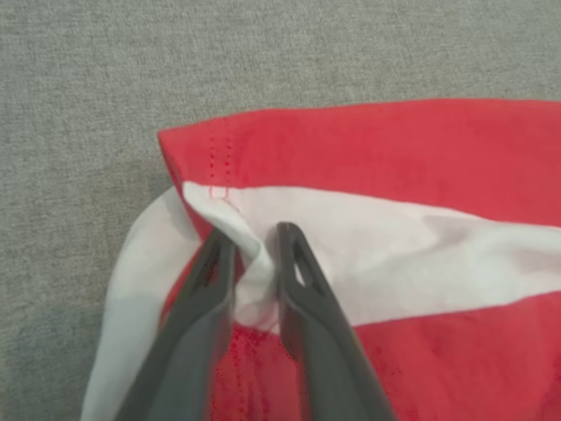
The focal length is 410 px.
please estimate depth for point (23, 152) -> 11.2 cm, roughly.
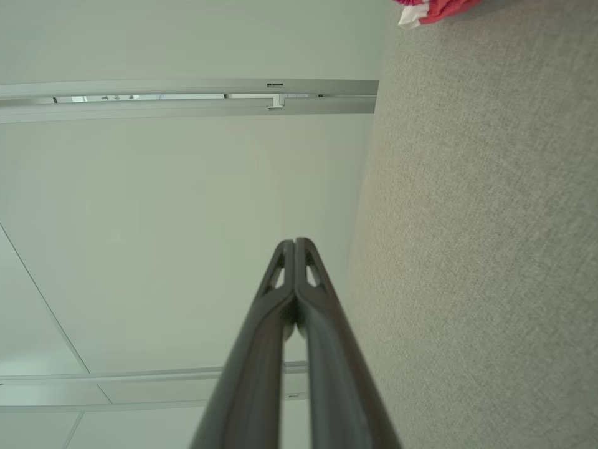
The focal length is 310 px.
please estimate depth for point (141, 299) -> 86.5 cm, roughly.
